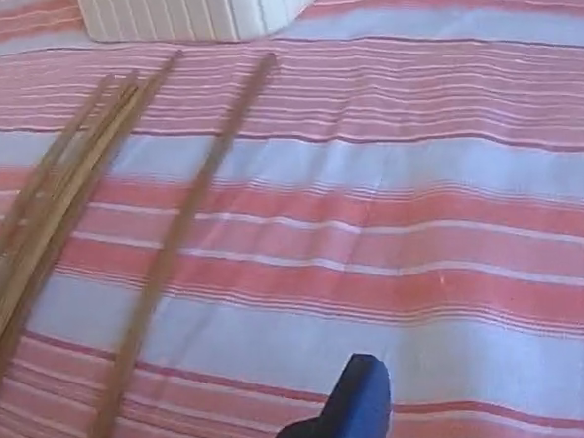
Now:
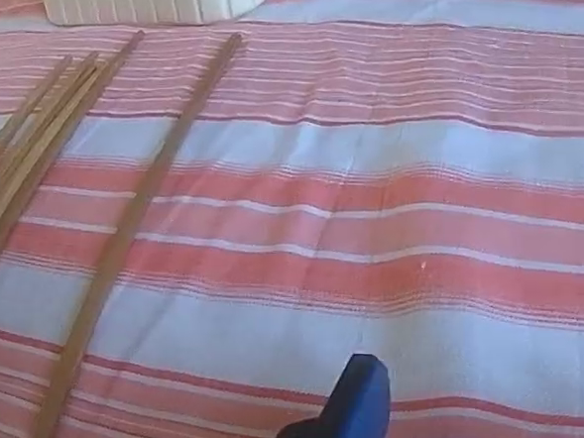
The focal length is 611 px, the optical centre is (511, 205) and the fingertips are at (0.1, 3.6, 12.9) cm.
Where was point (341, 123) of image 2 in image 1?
[370, 141]
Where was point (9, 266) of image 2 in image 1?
[63, 278]
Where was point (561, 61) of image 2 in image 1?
[581, 76]
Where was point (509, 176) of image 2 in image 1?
[526, 192]
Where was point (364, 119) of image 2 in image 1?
[392, 137]
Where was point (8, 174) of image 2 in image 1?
[59, 191]
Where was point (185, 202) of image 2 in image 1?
[226, 219]
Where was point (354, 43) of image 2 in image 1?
[384, 59]
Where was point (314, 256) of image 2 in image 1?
[344, 269]
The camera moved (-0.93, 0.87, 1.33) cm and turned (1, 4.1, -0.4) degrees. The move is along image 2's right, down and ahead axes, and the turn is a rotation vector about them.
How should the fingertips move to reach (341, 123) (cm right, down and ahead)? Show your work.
Same point in image 1: (370, 141)
Lens distortion: too large to triangulate
Depth by eye ≈ 21.3 cm
Right of the camera ≈ -6.2 cm
Down from the camera ≈ -2.9 cm
Offset = (right, down, depth) - fingertips = (-6.2, -2.9, 21.3) - (0.1, 3.6, 12.9) = (-6.3, -6.5, 8.4) cm
Between the fingers? no
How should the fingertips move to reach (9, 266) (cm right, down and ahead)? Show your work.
Same point in image 1: (63, 278)
Lens distortion: too large to triangulate
Depth by eye ≈ 14.8 cm
Right of the camera ≈ -16.4 cm
Down from the camera ≈ 2.0 cm
Offset = (right, down, depth) - fingertips = (-16.4, 2.0, 14.8) - (0.1, 3.6, 12.9) = (-16.5, -1.6, 1.9) cm
Between the fingers? no
